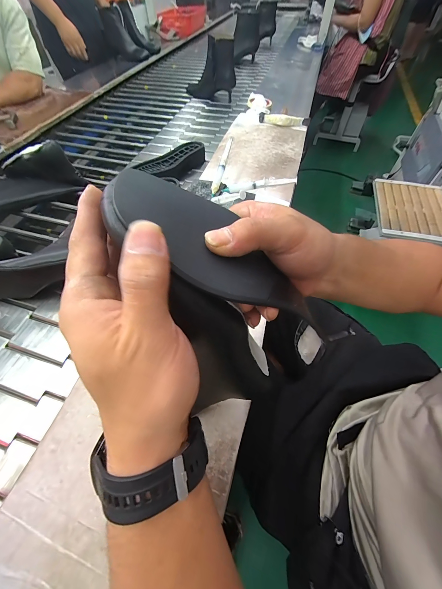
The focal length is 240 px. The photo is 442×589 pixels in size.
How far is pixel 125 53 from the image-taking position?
144.1 cm

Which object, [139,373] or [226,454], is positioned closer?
[139,373]

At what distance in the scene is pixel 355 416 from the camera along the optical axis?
1.284 feet

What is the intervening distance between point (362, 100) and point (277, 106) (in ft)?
5.305

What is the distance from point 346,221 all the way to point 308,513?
1.804 meters

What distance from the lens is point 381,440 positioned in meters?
0.296

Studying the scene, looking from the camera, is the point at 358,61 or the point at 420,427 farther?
the point at 358,61

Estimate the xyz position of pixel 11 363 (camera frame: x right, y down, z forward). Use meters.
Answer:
(-0.372, 0.123, 0.419)

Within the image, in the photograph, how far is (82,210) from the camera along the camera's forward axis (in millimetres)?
145

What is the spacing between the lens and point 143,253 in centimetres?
11.6

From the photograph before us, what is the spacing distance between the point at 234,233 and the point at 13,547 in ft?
1.300

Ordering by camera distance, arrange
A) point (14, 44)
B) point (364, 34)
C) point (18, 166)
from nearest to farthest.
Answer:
point (18, 166), point (14, 44), point (364, 34)

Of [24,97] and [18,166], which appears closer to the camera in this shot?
[18,166]

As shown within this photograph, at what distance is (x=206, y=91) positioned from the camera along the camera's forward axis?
1.082 m

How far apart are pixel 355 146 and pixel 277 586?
2.838 meters

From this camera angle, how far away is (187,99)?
3.675ft

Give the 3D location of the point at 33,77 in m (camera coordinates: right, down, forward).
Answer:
(-0.795, -0.917, 1.000)

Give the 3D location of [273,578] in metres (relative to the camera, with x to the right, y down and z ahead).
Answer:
(0.128, 0.696, 0.580)

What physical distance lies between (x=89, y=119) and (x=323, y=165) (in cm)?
184.6

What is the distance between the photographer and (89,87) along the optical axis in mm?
1382

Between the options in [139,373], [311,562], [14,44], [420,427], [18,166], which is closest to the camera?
[139,373]

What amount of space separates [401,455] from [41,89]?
165.0 cm

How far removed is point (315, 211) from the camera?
174.7cm
